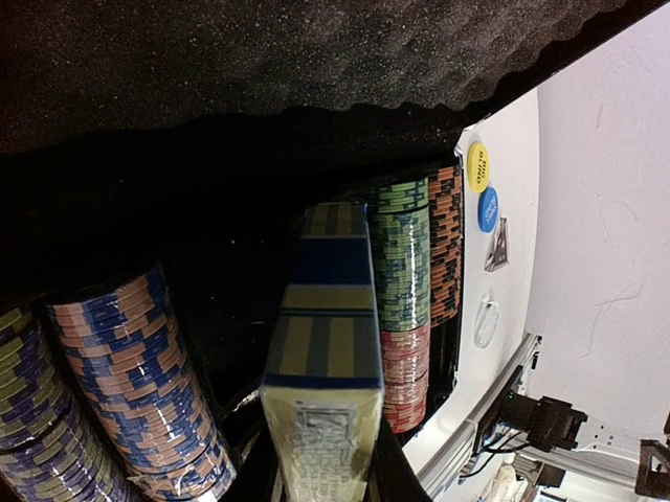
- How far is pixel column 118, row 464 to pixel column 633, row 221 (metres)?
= 0.717
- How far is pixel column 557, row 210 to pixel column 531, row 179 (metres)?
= 0.118
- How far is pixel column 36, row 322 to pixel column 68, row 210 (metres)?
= 0.034
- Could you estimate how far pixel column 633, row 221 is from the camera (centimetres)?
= 45.5
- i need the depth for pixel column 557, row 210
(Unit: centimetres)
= 55.2
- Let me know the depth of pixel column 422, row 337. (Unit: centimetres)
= 19.7
